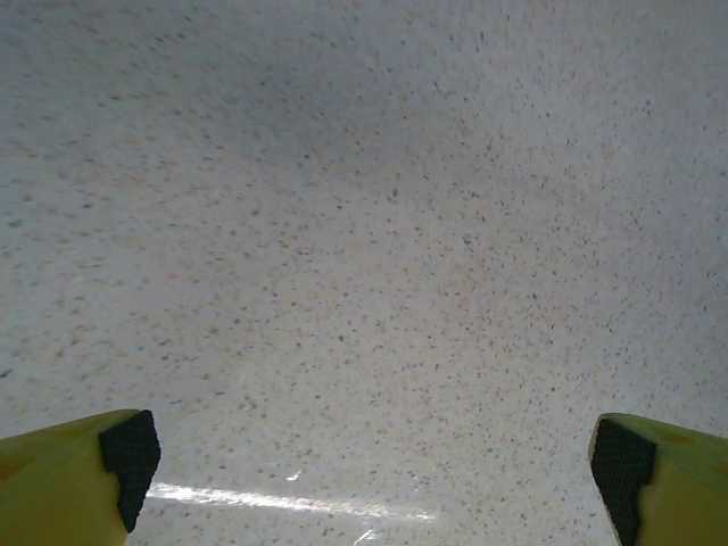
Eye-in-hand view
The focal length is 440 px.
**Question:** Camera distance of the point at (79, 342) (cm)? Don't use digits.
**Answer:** Twenty-four centimetres.

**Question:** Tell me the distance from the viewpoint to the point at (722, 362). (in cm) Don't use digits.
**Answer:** Forty centimetres.

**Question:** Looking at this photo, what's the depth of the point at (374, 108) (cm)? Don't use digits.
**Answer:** Thirty centimetres.

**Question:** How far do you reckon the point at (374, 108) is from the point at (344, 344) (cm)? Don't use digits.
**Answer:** Sixteen centimetres.

